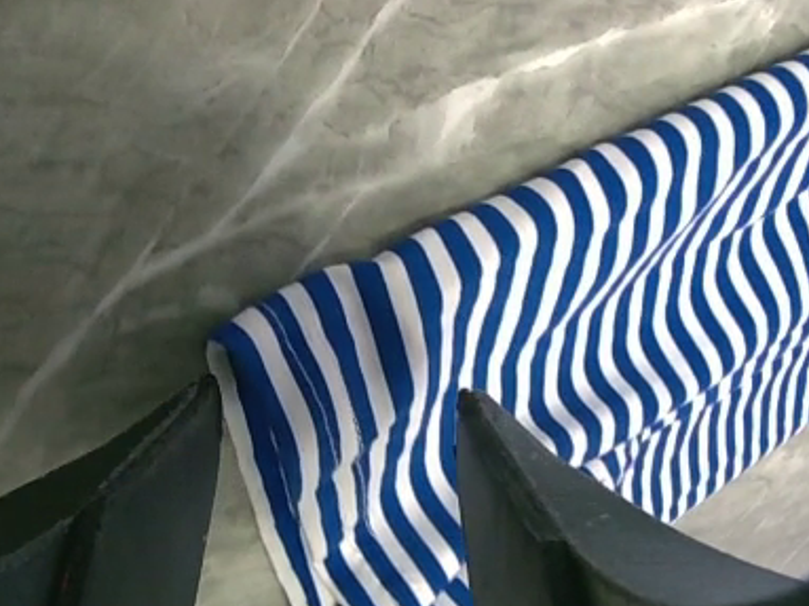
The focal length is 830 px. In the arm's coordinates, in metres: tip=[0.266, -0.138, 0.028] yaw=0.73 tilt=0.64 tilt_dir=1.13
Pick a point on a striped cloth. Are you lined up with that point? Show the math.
Striped cloth: at (674, 298)
Going straight down, the gripper lands at: (313, 378)
Error right in the image ≈ 0.114 m
Error up in the image ≈ -0.029 m (measured parallel to the ground, though from here the point appears above the landing spot)
Image right, in the arm's axes = (cos(yaw), sin(yaw)) = (cos(0.73), sin(0.73)) = (0.745, 0.667)
Image up, in the arm's axes = (-sin(yaw), cos(yaw)) = (-0.667, 0.745)
Move = error right * image right + error up * image up = 0.114 * (0.745, 0.667) + (-0.029) * (-0.667, 0.745) = (0.104, 0.054) m
New position = tip + move = (0.266, -0.138) + (0.104, 0.054) = (0.370, -0.084) m
Distance to move = sqrt(0.104^2 + 0.054^2) = 0.117 m
Lined up (within 0.02 m)? 0.117 >= 0.02, so no
